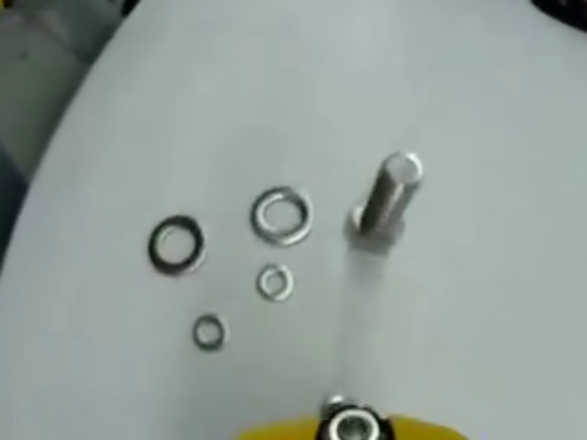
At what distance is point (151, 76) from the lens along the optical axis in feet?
0.883

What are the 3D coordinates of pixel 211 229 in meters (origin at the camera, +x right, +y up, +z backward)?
(-0.047, -0.005, -0.217)

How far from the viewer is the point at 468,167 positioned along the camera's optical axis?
0.767 ft

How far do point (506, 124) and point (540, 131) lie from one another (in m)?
0.033

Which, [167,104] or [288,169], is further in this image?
[167,104]

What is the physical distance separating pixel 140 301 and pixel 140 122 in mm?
126

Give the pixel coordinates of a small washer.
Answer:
[350, 431]

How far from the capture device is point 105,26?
0.301 metres

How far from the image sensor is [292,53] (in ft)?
0.905

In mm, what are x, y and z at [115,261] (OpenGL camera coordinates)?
(-106, -23, -209)

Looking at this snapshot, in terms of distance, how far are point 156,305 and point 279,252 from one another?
7.5 cm

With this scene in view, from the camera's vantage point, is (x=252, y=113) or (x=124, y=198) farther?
(x=252, y=113)

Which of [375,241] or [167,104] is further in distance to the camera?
[167,104]

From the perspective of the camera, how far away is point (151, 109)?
0.837 ft

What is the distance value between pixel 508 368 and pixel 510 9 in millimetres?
365

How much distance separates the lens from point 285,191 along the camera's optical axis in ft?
0.739

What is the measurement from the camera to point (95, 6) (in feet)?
0.924

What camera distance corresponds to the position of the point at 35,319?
19.5 centimetres
